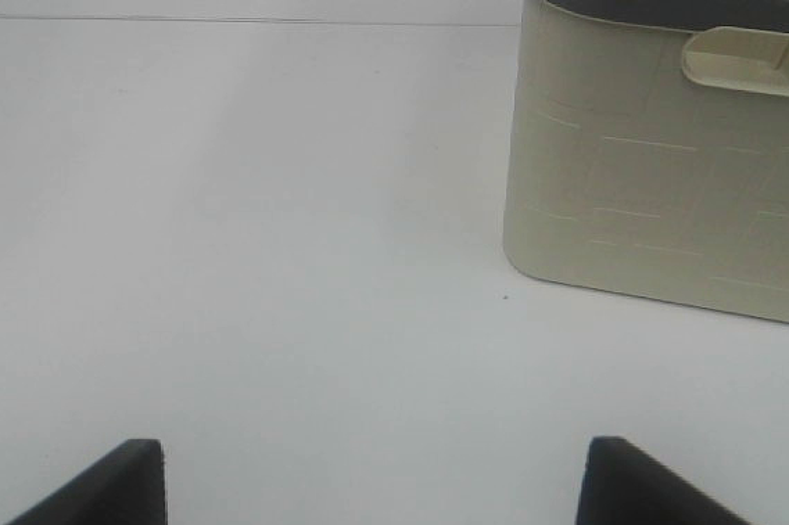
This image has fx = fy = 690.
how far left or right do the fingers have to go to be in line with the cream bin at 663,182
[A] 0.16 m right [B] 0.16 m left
[A] 0.16 m right

